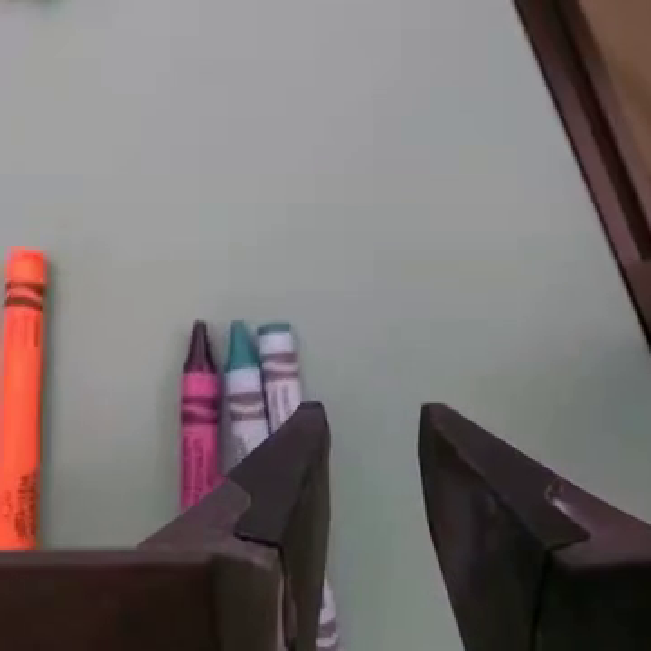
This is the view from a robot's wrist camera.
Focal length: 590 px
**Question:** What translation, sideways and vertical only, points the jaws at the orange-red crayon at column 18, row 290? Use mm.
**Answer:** left: 86 and up: 15

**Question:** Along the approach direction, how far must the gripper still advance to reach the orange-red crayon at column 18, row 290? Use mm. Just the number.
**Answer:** 45

